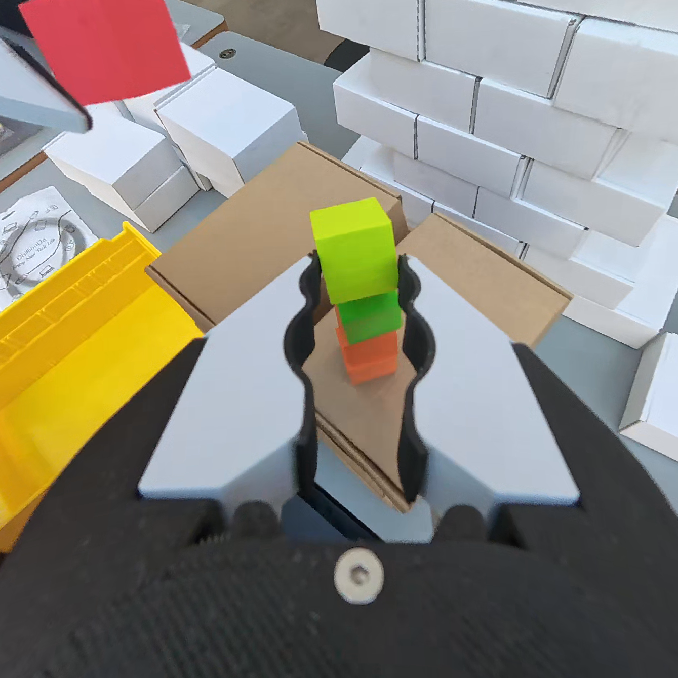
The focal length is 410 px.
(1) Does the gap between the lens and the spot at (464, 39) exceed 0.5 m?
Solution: No
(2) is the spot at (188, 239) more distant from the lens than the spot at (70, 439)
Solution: No
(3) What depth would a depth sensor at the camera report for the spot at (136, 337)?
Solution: 0.562 m
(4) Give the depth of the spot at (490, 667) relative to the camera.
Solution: 0.046 m
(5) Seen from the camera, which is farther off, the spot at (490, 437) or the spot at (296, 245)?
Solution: The spot at (296, 245)
